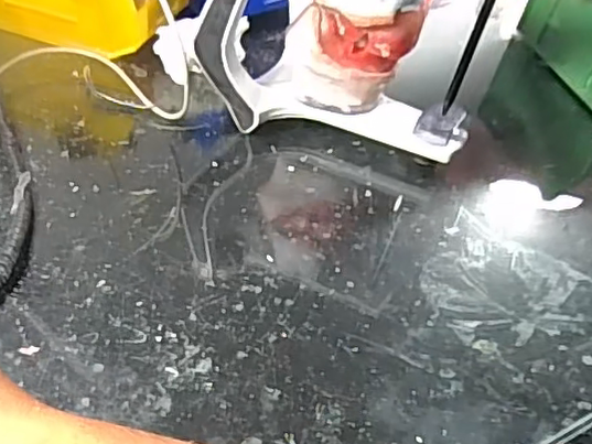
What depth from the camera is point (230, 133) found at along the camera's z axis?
0.501 metres

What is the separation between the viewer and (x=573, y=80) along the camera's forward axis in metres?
0.621

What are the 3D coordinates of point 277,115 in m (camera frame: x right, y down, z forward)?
(-0.018, -0.076, 0.500)

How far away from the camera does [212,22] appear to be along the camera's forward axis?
42.8 cm

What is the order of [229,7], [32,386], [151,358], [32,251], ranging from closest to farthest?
[32,386] < [151,358] < [32,251] < [229,7]

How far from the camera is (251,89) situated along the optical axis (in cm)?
47.9

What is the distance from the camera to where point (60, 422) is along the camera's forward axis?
0.195 m

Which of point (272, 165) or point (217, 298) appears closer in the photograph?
point (217, 298)

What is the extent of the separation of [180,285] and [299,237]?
88 mm

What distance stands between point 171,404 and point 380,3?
0.910 feet

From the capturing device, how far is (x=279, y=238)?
417 millimetres

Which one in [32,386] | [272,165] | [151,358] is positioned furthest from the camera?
[272,165]

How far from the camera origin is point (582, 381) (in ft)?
1.228

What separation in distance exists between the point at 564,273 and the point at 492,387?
113 mm

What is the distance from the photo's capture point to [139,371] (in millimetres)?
320

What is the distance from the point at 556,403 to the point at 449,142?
19.6 centimetres

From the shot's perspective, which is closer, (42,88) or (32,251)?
(32,251)

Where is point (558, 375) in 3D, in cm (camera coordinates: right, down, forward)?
(13.6, 8.5, 37.4)

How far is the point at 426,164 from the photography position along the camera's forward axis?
50.5cm

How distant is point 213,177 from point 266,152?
52mm

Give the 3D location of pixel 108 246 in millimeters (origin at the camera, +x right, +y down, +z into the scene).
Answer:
(-116, 15, 385)

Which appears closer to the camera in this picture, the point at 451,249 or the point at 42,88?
the point at 451,249

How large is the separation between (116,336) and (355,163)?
0.775 ft
